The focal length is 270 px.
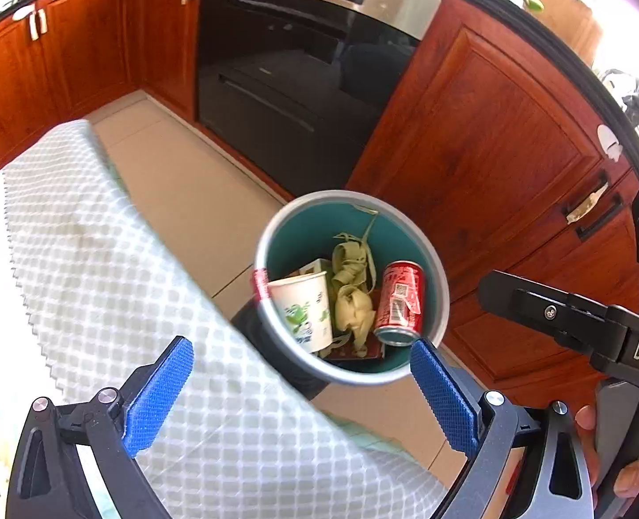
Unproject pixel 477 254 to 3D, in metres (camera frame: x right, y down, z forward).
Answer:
(0.315, -0.012, 0.477)

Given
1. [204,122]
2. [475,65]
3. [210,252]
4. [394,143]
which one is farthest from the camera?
[204,122]

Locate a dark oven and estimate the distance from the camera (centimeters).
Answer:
[298, 89], 49.8 centimeters

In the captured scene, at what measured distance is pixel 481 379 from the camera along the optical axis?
0.671 m

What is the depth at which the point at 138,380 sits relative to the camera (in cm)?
6.9

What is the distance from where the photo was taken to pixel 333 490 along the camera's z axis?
13.4 cm

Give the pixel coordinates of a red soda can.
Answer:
[400,303]

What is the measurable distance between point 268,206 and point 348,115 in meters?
0.441

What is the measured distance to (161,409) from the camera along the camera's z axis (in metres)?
0.071

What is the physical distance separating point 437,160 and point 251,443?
0.474 m

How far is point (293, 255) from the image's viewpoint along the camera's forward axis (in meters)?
0.394

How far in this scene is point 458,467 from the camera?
0.604 meters

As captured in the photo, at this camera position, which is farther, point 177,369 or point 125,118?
point 125,118

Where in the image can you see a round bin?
(303, 208)

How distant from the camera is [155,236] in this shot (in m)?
0.198

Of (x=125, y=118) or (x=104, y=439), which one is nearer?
(x=104, y=439)

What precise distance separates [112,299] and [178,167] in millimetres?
826

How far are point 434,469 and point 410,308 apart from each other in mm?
696

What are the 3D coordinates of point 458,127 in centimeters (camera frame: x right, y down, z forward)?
(22.6, -21.0, 35.8)

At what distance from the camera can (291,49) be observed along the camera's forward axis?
1.421 ft
